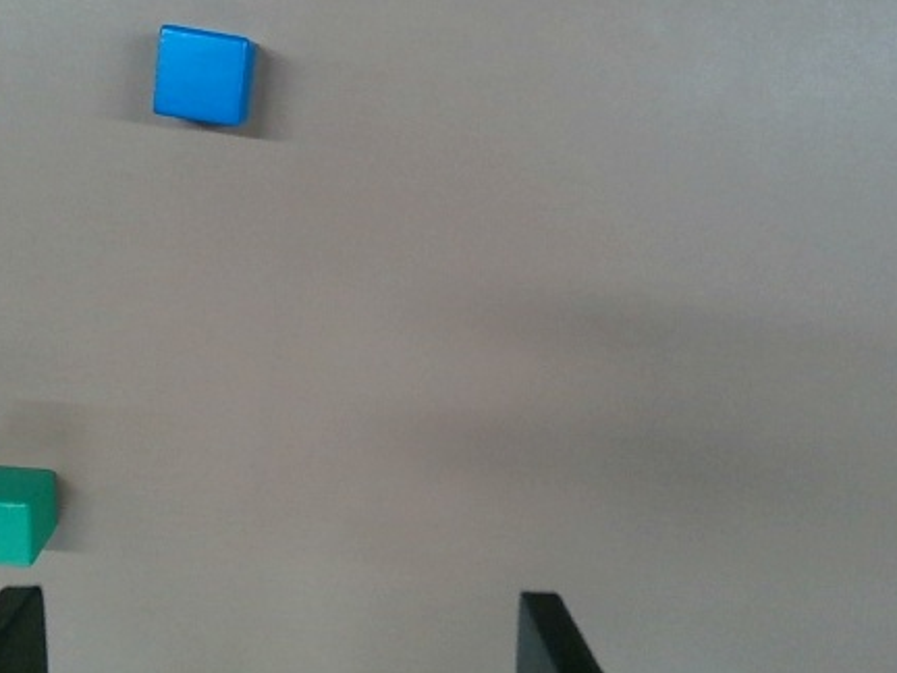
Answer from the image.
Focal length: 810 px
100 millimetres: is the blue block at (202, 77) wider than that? no
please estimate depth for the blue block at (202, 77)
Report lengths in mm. 456 millimetres
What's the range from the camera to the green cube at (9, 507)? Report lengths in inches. 21.1 inches
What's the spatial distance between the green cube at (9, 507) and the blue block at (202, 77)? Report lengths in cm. 31.0 centimetres
